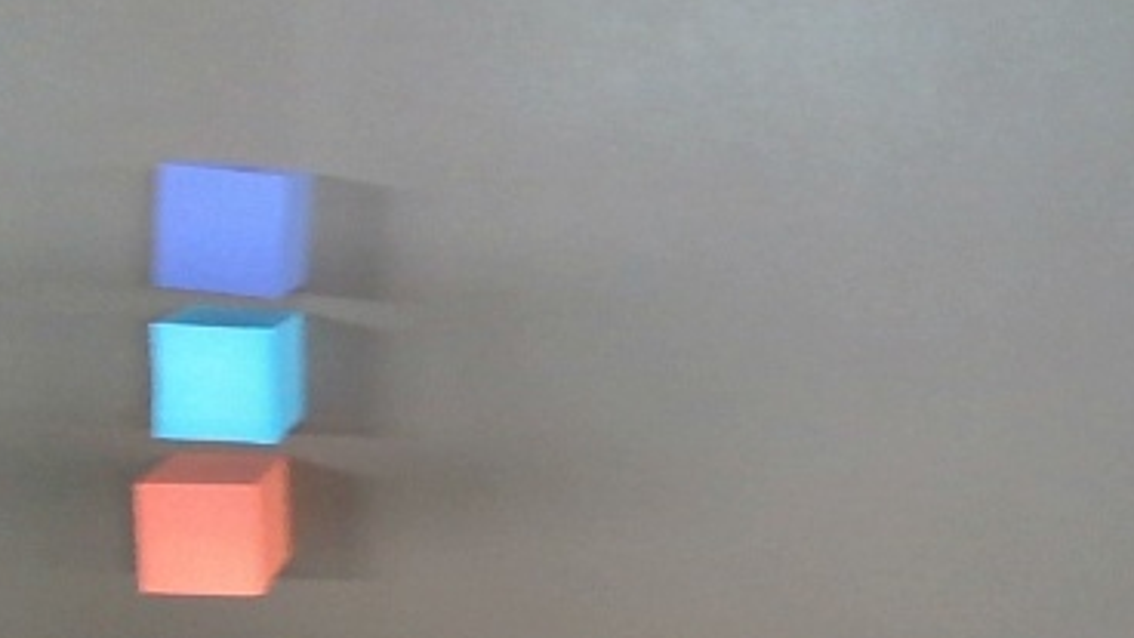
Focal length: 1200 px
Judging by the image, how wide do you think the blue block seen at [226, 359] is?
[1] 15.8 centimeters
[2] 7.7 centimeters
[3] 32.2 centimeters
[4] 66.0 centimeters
2
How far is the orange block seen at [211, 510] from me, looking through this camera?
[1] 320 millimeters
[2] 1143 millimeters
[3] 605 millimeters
3
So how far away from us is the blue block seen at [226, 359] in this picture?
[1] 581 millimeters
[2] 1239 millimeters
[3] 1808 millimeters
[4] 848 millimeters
1
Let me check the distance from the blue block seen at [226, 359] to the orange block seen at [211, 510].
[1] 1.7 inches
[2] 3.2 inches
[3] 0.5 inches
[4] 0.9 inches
2
